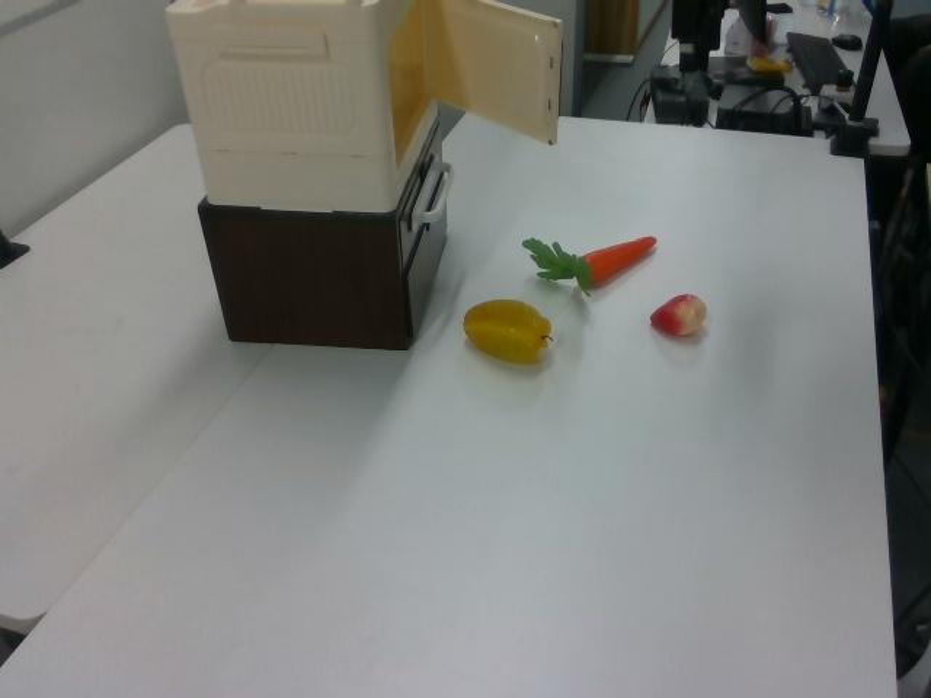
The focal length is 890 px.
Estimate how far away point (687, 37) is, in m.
1.052
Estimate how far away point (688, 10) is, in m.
1.039
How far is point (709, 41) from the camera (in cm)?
115.9
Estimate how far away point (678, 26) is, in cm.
106.4
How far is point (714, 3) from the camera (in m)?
1.118
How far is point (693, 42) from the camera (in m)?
1.077
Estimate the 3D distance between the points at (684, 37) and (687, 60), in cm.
3.7
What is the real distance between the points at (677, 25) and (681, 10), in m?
0.019
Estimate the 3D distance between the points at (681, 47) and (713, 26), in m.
0.100
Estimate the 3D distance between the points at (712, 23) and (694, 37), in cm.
10.1
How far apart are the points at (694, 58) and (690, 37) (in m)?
0.042
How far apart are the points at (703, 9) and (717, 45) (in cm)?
10.3
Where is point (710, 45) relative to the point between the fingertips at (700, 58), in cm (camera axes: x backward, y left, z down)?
-2.8, -2.1, -2.6
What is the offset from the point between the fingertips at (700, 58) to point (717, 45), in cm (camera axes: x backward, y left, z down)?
-2.3, -2.9, -2.5
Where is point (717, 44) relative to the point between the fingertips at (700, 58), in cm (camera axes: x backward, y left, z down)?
-2.2, -2.9, -2.6
